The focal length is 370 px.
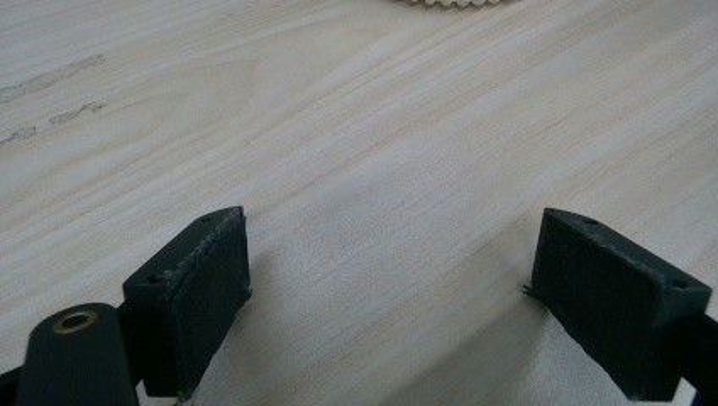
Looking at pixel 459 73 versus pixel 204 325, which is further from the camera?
pixel 459 73

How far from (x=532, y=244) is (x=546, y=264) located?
3.1 cm

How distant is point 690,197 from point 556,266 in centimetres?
8.2

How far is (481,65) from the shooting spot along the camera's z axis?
5.87 inches

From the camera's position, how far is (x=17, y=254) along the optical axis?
112 millimetres

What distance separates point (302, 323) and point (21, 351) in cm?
6.8

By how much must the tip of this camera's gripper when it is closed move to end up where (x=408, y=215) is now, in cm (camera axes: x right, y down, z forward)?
(0.6, -0.3, 0.5)

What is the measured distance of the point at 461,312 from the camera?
105mm

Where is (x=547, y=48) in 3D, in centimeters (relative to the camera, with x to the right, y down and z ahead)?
(8.0, -6.6, 15.4)

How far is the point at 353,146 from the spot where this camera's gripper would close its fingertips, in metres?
0.04

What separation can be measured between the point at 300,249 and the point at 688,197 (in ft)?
0.42

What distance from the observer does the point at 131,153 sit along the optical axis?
12.9cm

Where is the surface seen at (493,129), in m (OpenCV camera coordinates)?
(0.049, -0.027, 0.134)

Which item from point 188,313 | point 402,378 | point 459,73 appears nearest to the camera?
point 188,313

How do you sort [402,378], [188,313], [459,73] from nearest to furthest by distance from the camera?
[188,313] → [402,378] → [459,73]

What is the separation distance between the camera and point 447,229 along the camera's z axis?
0.12m

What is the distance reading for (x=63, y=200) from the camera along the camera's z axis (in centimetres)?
12.1

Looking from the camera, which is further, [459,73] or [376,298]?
[459,73]

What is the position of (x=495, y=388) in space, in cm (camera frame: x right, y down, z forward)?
(3.6, 4.9, 9.6)

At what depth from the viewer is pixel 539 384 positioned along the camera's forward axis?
0.10 metres

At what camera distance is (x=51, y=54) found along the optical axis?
15.2 cm

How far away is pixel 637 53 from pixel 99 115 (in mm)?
217

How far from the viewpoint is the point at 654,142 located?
0.13 metres

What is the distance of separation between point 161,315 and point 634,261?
3.09 inches

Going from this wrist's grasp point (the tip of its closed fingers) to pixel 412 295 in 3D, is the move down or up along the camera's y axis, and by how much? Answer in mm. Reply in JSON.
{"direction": "down", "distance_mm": 19}

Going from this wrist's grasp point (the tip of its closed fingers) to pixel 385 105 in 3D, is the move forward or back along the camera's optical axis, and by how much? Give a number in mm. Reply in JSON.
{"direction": "forward", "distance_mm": 26}
